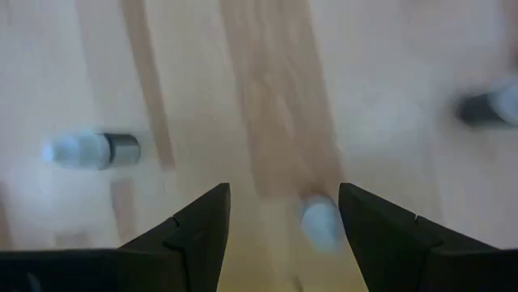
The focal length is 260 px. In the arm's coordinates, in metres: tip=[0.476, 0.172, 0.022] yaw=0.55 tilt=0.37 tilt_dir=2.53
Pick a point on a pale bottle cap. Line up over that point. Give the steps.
Pale bottle cap: pixel (320, 221)
Going straight down, the gripper lands at: (288, 182)
Error right in the image ≈ 0.015 m
Error up in the image ≈ -0.015 m
Image right, in the arm's axes = (cos(yaw), sin(yaw)) = (cos(0.55), sin(0.55)) = (0.853, 0.523)
Image up, in the arm's axes = (-sin(yaw), cos(yaw)) = (-0.523, 0.853)
Move = error right × image right + error up × image up = 0.015 × (0.853, 0.523) + (-0.015) × (-0.523, 0.853) = (0.021, -0.005) m
Target = tip + move = (0.476, 0.172) + (0.021, -0.005) = (0.497, 0.167) m
Distance to move = √(0.021² + (-0.005)²) = 0.022 m
Lined up before the move (within 0.02 m)? 0.022 ≥ 0.02, so no
